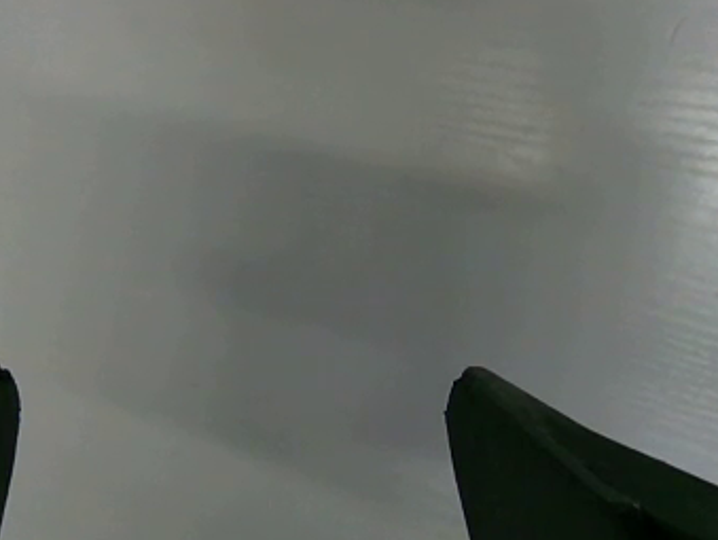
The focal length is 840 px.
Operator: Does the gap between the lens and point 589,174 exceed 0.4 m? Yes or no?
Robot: no
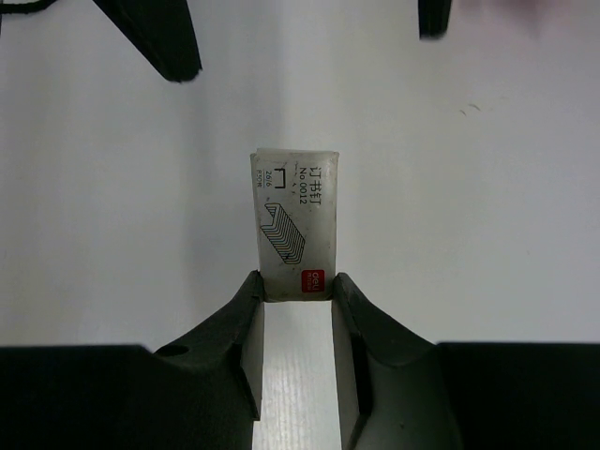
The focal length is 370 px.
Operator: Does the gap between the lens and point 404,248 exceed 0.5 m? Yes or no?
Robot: no
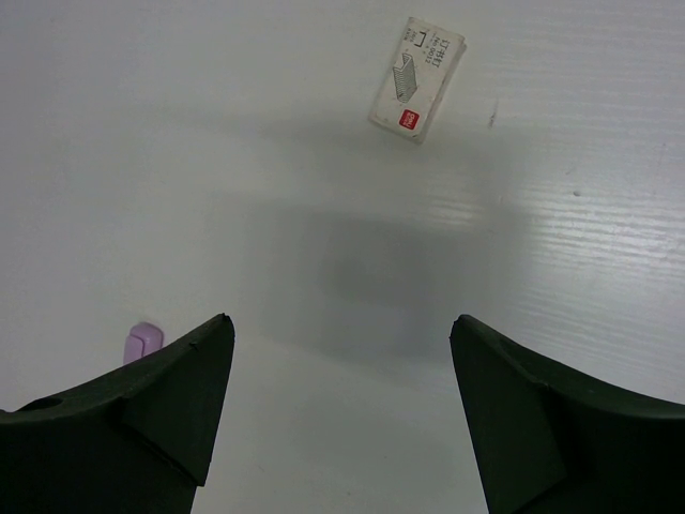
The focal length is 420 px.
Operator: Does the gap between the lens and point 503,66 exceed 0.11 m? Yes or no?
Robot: yes
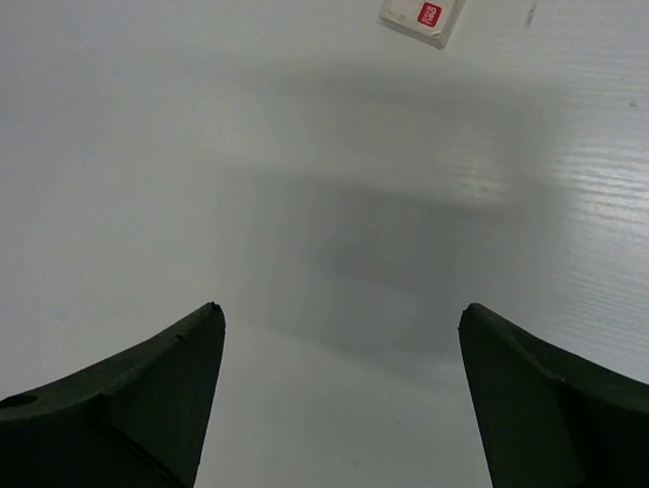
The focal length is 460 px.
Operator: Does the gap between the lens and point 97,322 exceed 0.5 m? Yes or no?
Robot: no
